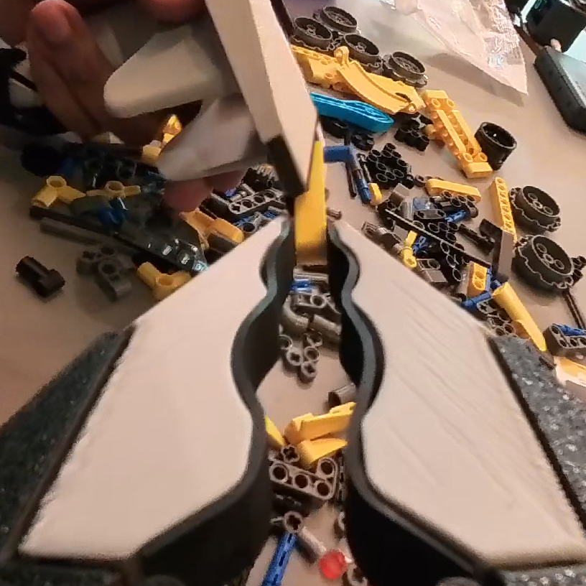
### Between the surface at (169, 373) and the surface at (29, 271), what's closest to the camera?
surface at (169, 373)

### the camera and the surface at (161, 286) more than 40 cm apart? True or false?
False.

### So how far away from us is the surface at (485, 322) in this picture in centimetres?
28.9

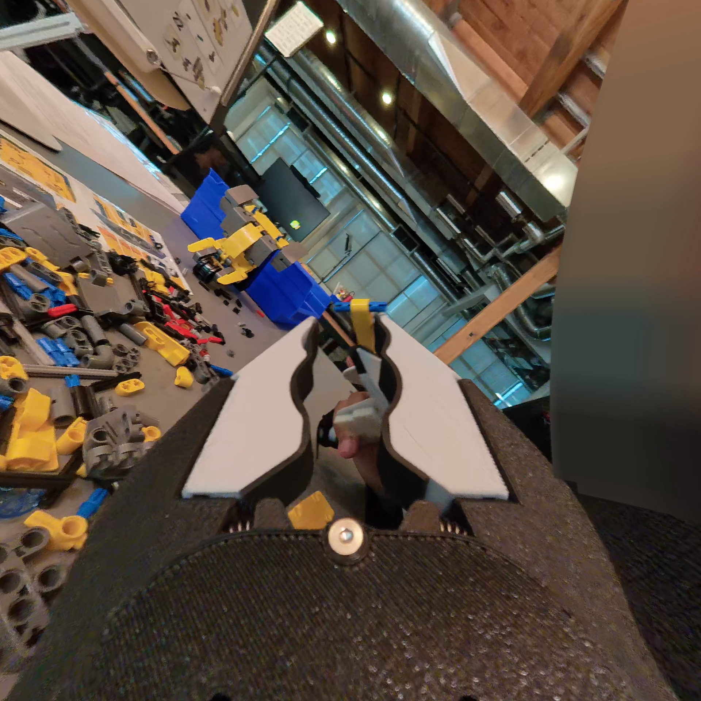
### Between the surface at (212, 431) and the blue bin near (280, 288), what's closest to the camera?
surface at (212, 431)

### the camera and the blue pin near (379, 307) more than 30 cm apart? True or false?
False.

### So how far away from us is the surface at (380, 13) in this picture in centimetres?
236.6

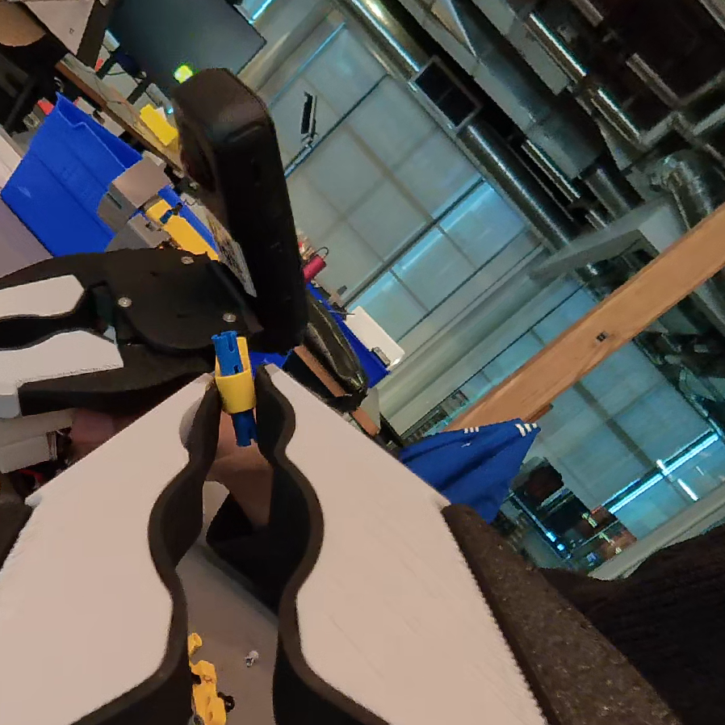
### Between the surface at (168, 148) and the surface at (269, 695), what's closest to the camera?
surface at (269, 695)

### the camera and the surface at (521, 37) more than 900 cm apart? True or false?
False.

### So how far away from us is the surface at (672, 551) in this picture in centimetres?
39.9

